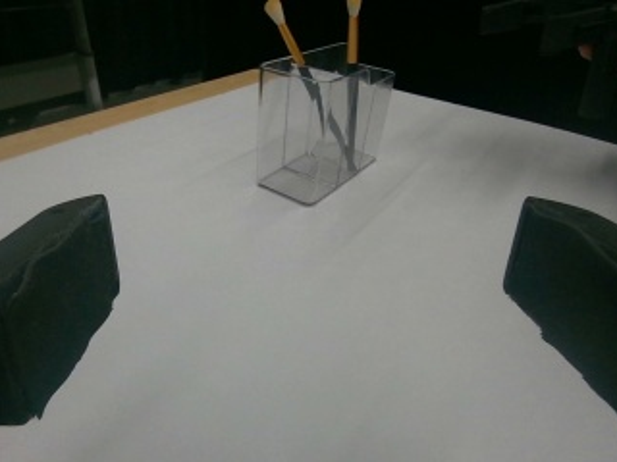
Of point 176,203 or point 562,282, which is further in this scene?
point 176,203

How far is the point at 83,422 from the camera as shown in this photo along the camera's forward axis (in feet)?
0.584

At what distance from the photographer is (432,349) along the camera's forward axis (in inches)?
9.29

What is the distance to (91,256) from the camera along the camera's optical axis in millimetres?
71

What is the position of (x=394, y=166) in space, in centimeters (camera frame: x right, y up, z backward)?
(8.5, 6.5, -42.6)

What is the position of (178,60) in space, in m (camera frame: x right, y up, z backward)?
(-0.701, 0.918, -2.204)

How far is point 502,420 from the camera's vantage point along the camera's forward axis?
20.4cm

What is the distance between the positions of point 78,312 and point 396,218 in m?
0.298

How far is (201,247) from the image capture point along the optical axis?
11.40 inches

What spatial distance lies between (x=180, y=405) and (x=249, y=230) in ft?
0.486

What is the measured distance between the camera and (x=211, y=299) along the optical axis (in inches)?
9.79

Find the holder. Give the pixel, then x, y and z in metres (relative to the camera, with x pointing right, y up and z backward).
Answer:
(288, 145), at (-0.016, 0.068, -0.330)

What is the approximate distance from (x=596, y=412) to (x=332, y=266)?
0.522 ft

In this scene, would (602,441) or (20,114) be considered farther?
(20,114)

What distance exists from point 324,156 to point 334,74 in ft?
0.376

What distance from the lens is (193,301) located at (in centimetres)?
24.6

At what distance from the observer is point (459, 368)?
0.743ft

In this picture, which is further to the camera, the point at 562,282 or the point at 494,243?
the point at 494,243
